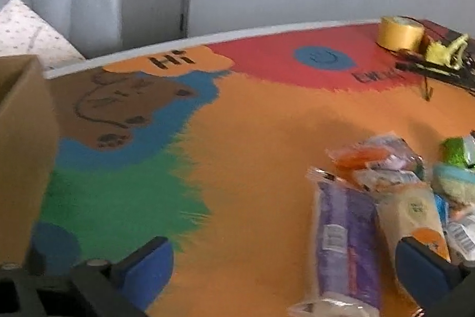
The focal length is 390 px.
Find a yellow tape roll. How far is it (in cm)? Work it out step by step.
Pixel: (398, 32)
Endpoints: (378, 29), (420, 40)
Span in pixels = √((420 − 378)² + (40 − 29)²) = 43 px
Actual span ≈ 7.5 cm
Depth = focal length × actual span ÷ span in pixels = 390 × 7.5 ÷ 43 = 68.0 cm
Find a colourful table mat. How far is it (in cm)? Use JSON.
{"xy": [245, 133], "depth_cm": 37.6}
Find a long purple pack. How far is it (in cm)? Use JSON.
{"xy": [344, 243], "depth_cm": 24.2}
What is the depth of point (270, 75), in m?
0.490
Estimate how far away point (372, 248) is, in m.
0.249
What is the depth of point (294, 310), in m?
0.205
